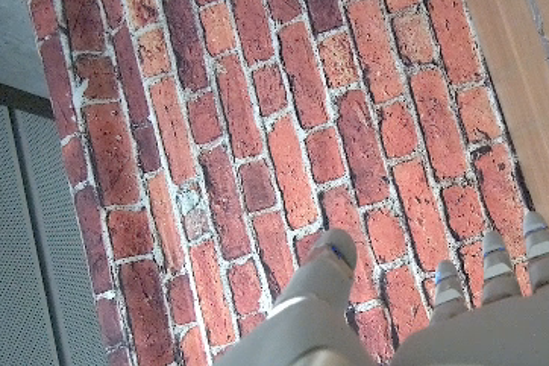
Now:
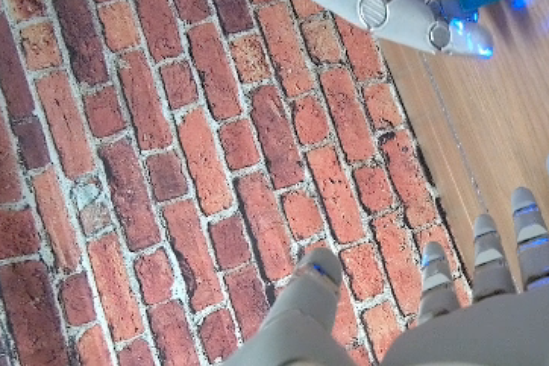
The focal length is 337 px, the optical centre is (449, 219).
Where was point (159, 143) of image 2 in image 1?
[251, 151]
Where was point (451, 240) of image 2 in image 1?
out of view
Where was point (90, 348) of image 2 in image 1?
[191, 347]
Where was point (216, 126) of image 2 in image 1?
[303, 135]
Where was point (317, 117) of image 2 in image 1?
[405, 127]
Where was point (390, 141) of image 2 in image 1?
[485, 157]
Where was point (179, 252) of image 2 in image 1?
[267, 265]
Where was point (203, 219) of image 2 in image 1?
[290, 233]
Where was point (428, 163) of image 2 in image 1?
[528, 184]
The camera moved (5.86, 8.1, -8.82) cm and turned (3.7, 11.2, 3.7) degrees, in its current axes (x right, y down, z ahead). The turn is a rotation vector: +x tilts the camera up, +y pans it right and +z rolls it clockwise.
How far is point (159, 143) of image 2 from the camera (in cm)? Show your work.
Match in image 1: (251, 151)
Lens distortion: small, but non-square pixels can throw off triangulation
Estimated depth: about 62.4 cm
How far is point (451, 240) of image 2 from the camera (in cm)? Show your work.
Match in image 1: out of view, so can't triangulate
Estimated depth: about 65.8 cm
